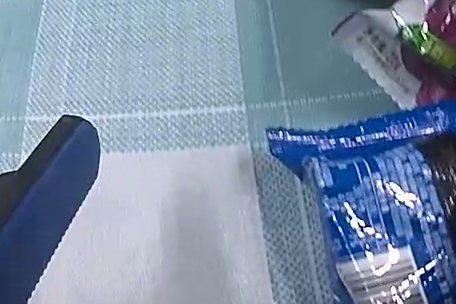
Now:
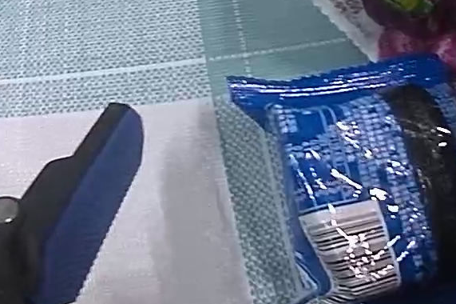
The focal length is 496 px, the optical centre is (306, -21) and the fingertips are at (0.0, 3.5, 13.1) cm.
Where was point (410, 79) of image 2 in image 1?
[446, 126]
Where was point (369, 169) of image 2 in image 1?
[403, 218]
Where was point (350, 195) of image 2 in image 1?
[385, 244]
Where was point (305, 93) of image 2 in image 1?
[342, 143]
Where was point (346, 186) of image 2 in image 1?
[381, 236]
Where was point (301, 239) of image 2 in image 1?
[338, 285]
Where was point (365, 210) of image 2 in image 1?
[399, 257]
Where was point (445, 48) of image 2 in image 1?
out of view
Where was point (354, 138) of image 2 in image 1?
[388, 188]
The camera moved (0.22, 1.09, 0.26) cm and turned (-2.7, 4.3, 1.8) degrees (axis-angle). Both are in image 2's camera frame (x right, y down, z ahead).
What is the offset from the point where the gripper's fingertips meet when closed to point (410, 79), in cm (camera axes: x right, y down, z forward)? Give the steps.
Match in image 1: (446, 126)
Lens distortion: too large to triangulate
Depth ≈ 14.3 cm
Right of the camera ≈ 3.1 cm
Down from the camera ≈ 3.0 cm
From the fingertips = (right, down, depth) - fingertips = (3.1, 3.0, 14.3) - (0.0, 3.5, 13.1) = (3.1, -0.5, 1.2) cm
Between the fingers? maybe
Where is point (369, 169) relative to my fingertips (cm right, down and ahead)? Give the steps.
Match in image 1: (403, 218)
Lens distortion: too large to triangulate
Depth ≈ 12.1 cm
Right of the camera ≈ 1.6 cm
Down from the camera ≈ 4.9 cm
From the fingertips = (right, down, depth) - fingertips = (1.6, 4.9, 12.1) - (0.0, 3.5, 13.1) = (1.6, 1.4, -1.0) cm
Between the fingers? maybe
